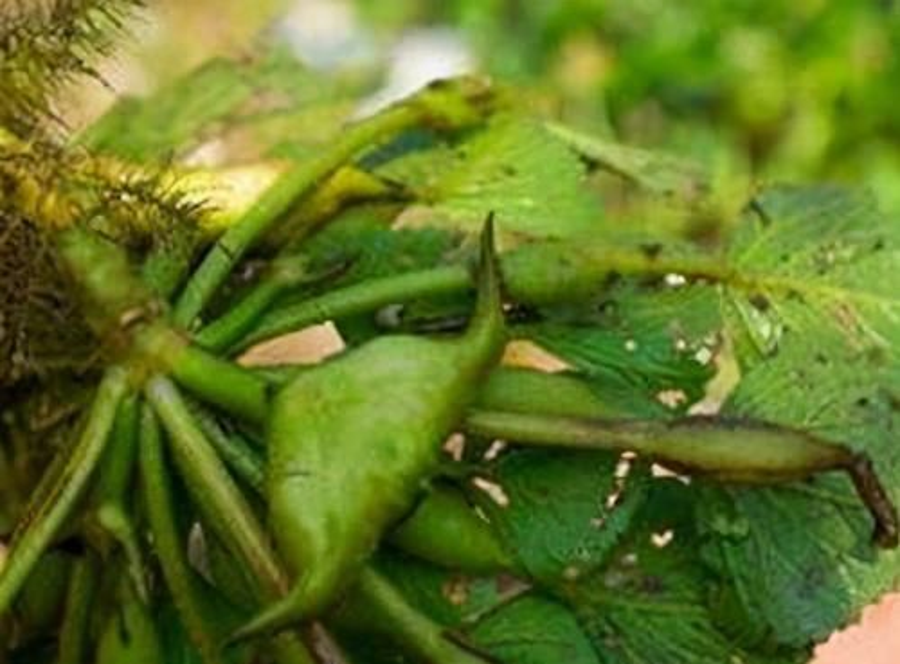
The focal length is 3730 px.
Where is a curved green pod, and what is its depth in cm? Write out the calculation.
Location: (366, 448)
Edges: (236, 636), (492, 233)
Span in the image = √((492 − 236)² + (636 − 233)²) = 477 px
Physical span ≈ 6.0 cm
Depth = focal length × physical span / span in the image = 3730 × 6.0 / 477 = 46.9 cm
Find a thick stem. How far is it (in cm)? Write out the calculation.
Location: (308, 173)
Edges: (175, 310), (477, 80)
Span in the image = √((477 − 175)² + (310 − 80)²) = 380 px
Physical span ≈ 5.3 cm
Depth = focal length × physical span / span in the image = 3730 × 5.3 / 380 = 52.0 cm
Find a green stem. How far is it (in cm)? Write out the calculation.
Location: (517, 274)
Edges: (233, 349), (715, 260)
Span in the image = √((715 − 233)² + (349 − 260)²) = 490 px
Physical span ≈ 6.6 cm
Depth = focal length × physical span / span in the image = 3730 × 6.6 / 490 = 50.2 cm
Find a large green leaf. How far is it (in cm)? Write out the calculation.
Location: (503, 182)
Edges: (382, 168), (598, 202)
Span in the image = √((598 − 382)² + (202 − 168)²) = 219 px
Physical span ≈ 3.2 cm
Depth = focal length × physical span / span in the image = 3730 × 3.2 / 219 = 54.5 cm
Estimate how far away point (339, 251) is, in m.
0.521
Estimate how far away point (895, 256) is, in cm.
52.2
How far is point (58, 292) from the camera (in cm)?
49.9
